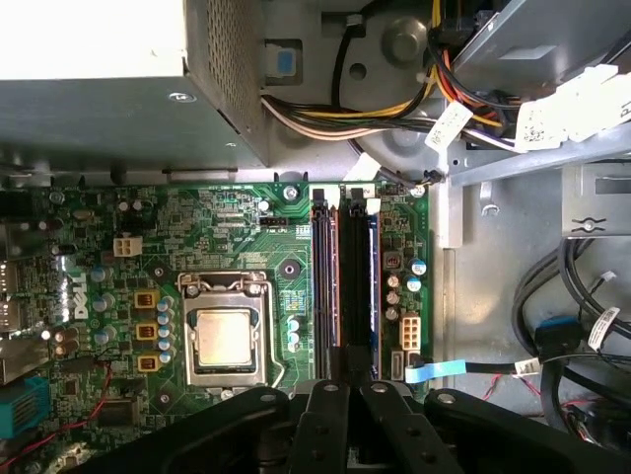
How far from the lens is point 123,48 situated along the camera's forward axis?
0.077m

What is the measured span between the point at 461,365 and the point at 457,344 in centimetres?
3.1

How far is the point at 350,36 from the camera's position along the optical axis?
0.737 feet

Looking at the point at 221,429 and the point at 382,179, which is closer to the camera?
the point at 221,429

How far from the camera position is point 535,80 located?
0.638ft

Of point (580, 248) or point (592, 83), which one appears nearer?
point (592, 83)

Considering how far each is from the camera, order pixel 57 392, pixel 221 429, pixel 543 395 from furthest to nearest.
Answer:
pixel 57 392 > pixel 543 395 > pixel 221 429

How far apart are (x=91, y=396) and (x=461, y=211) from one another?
0.799ft

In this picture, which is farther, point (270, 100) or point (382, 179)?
point (382, 179)

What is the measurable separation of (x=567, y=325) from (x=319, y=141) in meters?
0.184

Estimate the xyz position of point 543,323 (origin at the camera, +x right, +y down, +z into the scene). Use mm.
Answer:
(143, 52, 242)

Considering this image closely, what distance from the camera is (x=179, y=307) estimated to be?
22.1 cm

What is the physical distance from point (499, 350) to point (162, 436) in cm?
22.0

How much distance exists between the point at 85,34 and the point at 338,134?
153mm

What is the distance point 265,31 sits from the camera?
8.81 inches

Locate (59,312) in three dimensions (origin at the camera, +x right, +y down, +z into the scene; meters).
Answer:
(-0.149, 0.041, 0.223)

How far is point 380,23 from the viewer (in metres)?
0.225

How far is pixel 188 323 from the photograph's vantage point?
0.723 feet

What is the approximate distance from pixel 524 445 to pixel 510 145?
0.528 ft

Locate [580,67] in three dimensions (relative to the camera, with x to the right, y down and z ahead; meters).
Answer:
(0.123, -0.081, 0.179)

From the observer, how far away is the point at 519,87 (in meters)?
0.204

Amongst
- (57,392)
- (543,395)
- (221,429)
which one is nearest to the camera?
(221,429)

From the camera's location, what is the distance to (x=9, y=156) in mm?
166
